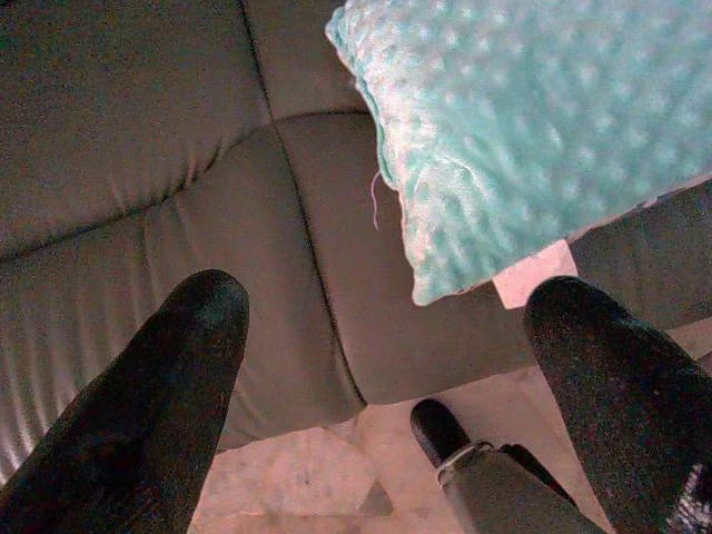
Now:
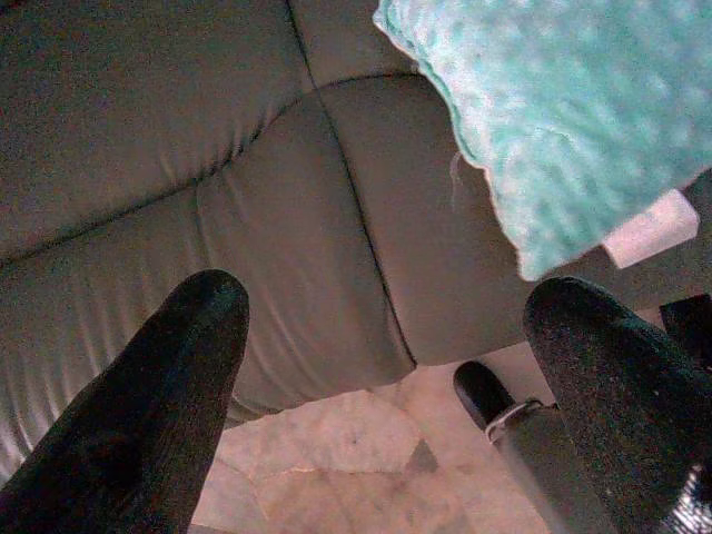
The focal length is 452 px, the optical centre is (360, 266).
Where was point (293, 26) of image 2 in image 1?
[253, 59]
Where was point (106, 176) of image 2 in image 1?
[48, 198]
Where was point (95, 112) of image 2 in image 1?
[41, 133]
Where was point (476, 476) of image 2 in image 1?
[432, 519]
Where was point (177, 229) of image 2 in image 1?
[121, 257]
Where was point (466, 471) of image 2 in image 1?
[422, 513]
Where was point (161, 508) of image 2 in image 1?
on the gripper
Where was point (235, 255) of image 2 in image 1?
hidden
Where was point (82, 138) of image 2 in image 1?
[25, 158]
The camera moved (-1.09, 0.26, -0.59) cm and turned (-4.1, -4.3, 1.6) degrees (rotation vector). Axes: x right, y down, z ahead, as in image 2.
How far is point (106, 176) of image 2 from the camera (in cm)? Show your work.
In image 1: (48, 198)
Lens distortion: small
With the camera's turn undone = (48, 198) rotated by (4.1, 4.3, -1.6) degrees = (90, 177)
Parallax in x = 90 − 106 = -16 px
Pixels from centre = 90 − 360 = -270 px
Depth = (focal length × move right − pixels from centre × move ahead) / parallax = (452 × (-1.09) − (-270) × (-0.59)) / (-16) = (-492.68 − 159.3) / (-16) = -651.98 / (-16) = 40.7 cm
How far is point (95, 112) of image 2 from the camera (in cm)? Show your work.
In image 1: (41, 133)
Lens distortion: small
With the camera's turn undone = (41, 133) rotated by (4.1, 4.3, -1.6) degrees = (79, 113)
Parallax in x = 79 − 95 = -16 px
Pixels from centre = 79 − 360 = -281 px
Depth = (focal length × move right − pixels from centre × move ahead) / parallax = (452 × (-1.09) − (-281) × (-0.59)) / (-16) = (-492.68 − 165.79) / (-16) = -658.47 / (-16) = 41.2 cm
